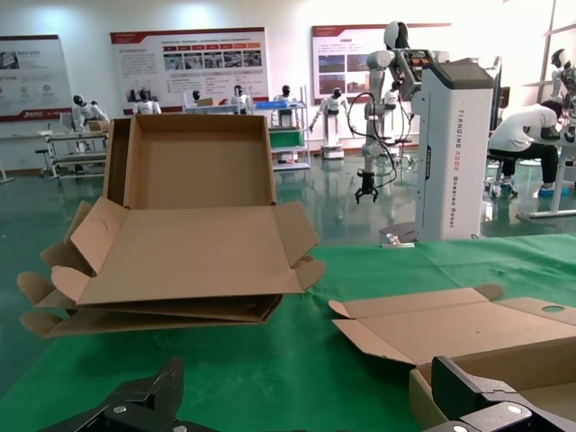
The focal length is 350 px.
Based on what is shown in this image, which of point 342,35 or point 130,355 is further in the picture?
point 342,35

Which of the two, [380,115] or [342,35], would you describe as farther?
[342,35]

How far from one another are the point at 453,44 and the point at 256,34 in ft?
10.738

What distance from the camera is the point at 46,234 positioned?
351.5 cm

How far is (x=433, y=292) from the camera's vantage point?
0.552 meters

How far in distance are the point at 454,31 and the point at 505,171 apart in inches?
122.68

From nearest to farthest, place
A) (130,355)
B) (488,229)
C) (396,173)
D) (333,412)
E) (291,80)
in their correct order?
1. (333,412)
2. (130,355)
3. (488,229)
4. (396,173)
5. (291,80)

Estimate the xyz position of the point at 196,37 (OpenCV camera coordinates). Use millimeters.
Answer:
(-1415, -2817, 5584)

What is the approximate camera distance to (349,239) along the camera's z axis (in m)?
3.015

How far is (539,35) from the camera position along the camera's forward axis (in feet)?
17.834

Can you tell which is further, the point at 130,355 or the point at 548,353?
the point at 130,355

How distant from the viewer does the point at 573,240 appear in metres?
0.734

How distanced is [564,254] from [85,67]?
6.526m

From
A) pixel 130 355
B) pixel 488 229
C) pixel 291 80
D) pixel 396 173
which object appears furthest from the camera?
pixel 291 80

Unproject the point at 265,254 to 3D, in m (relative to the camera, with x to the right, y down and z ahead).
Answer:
(-0.027, 0.054, 0.480)

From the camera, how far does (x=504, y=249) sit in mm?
712

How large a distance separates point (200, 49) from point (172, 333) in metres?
5.994

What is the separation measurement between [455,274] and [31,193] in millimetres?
5796

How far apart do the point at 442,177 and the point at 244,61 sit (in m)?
4.825

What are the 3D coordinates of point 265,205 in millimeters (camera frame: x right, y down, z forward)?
(-35, -16, 640)

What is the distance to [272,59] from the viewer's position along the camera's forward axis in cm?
581.8

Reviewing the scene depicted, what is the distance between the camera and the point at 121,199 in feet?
1.967

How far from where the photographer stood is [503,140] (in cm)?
365.1
